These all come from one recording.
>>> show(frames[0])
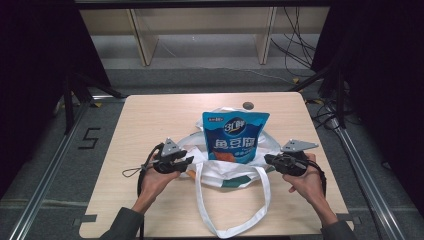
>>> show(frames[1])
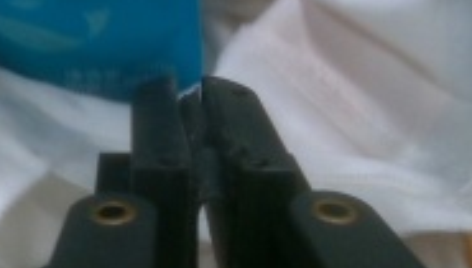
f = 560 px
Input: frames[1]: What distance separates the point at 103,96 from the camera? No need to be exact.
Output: Depth: 16cm.
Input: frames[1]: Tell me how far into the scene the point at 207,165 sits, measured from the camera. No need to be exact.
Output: The depth is 9cm.
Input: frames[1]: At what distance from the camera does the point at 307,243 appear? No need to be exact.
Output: About 7cm.
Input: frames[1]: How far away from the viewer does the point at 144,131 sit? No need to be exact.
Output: 9cm or so.
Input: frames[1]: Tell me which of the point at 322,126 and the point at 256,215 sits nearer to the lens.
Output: Should be the point at 256,215.
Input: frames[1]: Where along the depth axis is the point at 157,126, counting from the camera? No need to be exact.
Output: Its depth is about 9cm.
